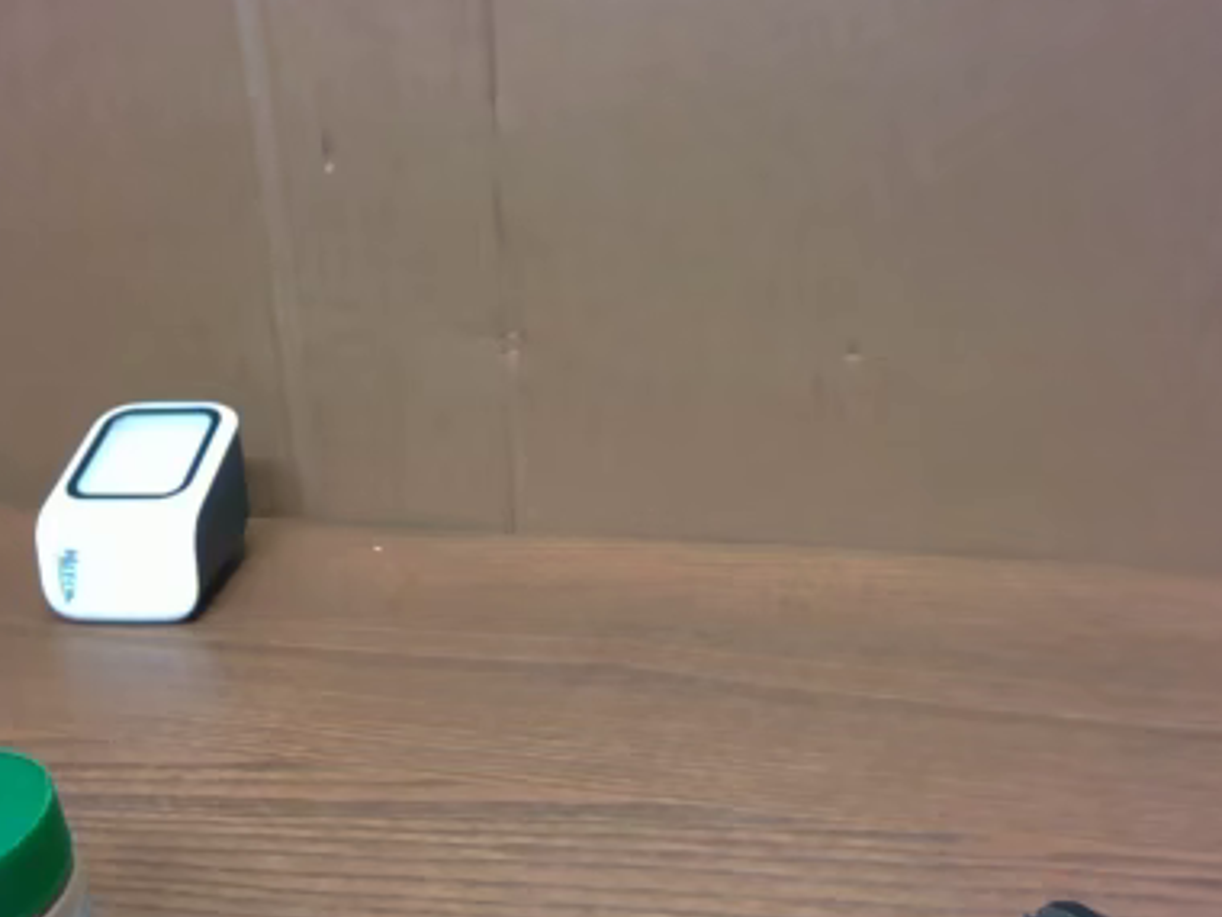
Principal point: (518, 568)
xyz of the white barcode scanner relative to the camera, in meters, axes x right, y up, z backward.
(-0.194, 0.028, -0.546)
